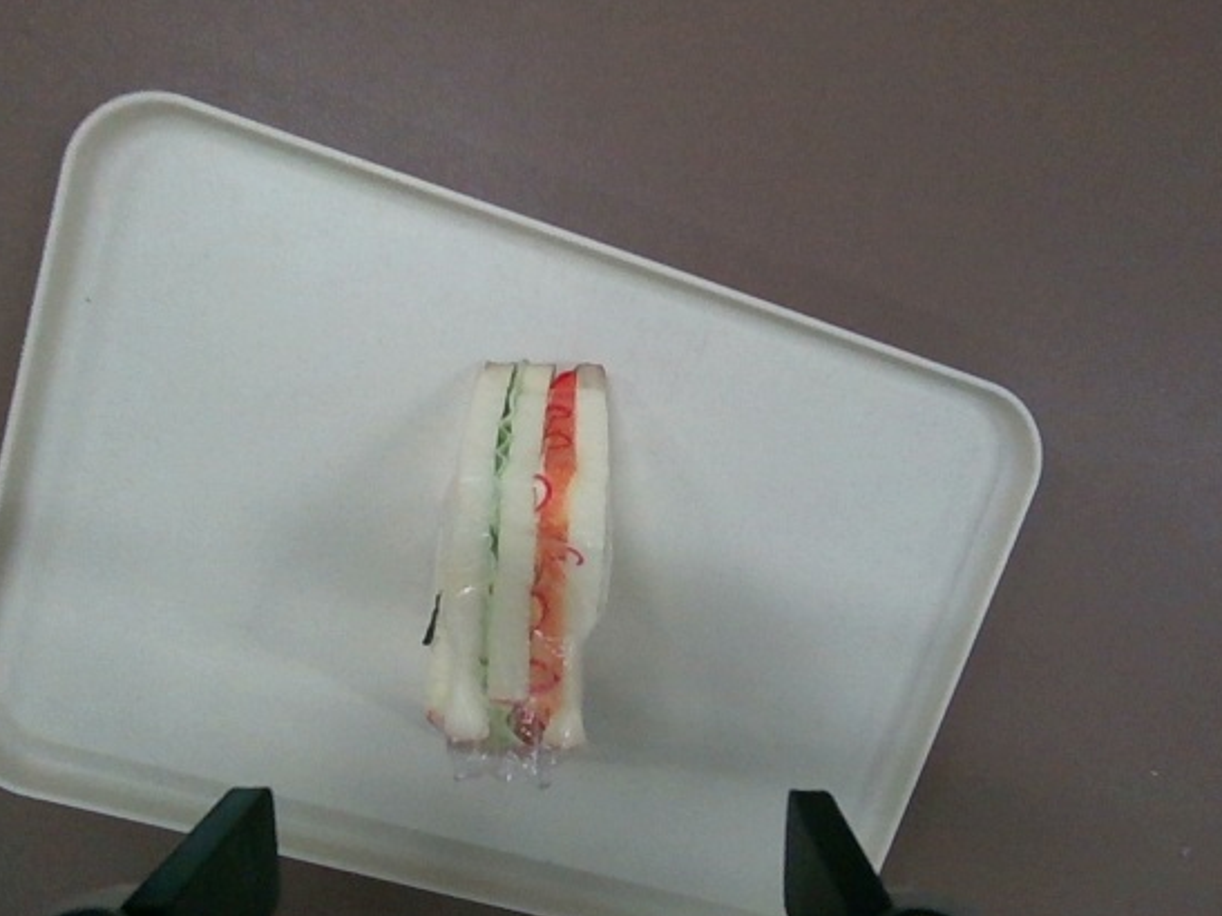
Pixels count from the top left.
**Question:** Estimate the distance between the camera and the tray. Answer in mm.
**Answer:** 322 mm

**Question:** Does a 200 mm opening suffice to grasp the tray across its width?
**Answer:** No

